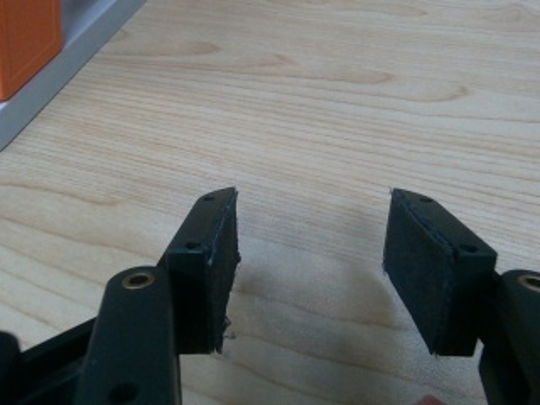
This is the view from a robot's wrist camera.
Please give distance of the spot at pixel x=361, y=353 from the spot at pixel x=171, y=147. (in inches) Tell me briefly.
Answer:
Roughly 4.0 in.
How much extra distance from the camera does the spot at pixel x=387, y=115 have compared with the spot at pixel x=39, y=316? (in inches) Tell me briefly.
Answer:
About 1.6 in.
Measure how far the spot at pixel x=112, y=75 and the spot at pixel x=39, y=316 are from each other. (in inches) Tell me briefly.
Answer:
roughly 4.4 in
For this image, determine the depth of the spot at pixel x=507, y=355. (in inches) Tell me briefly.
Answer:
Looks like 2.4 in.
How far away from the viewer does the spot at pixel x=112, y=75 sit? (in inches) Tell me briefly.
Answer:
Looks like 6.8 in.
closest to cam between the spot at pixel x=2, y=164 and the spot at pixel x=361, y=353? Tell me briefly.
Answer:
Going with the spot at pixel x=361, y=353.
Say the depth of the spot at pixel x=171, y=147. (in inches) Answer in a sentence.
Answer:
The depth is 5.8 in.
